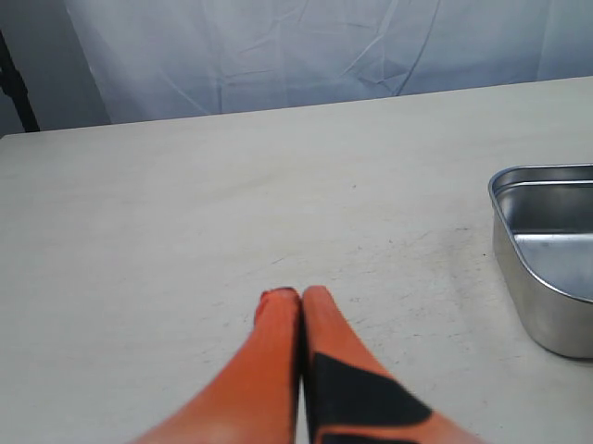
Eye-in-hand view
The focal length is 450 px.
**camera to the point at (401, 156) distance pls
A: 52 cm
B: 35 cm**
A

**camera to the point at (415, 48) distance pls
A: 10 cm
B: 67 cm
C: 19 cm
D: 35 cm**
B

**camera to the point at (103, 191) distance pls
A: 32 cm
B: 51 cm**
B

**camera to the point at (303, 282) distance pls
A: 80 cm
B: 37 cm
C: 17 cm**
B

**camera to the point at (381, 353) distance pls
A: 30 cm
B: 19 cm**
A

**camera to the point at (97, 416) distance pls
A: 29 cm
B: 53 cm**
A

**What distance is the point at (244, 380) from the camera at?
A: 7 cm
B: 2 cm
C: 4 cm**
A

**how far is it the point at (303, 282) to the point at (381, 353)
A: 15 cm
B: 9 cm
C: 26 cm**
B

